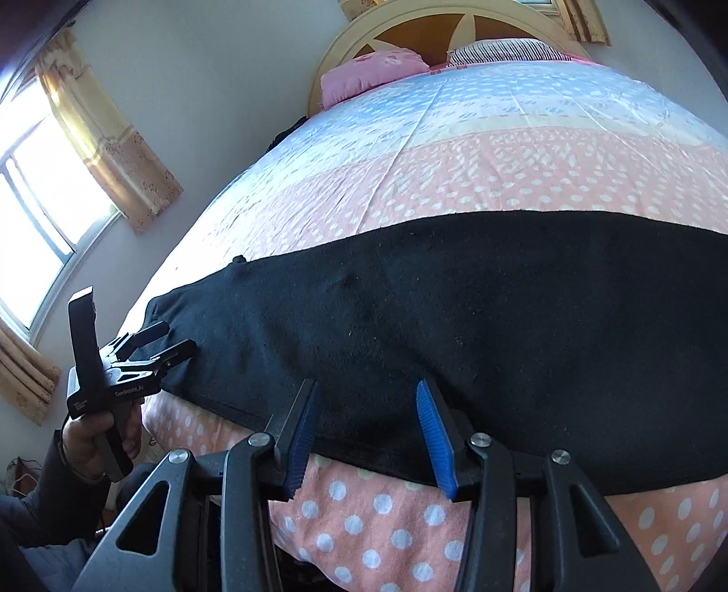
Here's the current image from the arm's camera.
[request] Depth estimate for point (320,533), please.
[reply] 10.8 cm
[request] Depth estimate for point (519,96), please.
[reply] 35.0 cm
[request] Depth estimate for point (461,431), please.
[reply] 7.7 cm
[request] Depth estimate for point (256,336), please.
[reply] 19.9 cm
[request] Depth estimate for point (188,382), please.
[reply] 21.9 cm
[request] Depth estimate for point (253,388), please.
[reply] 17.5 cm
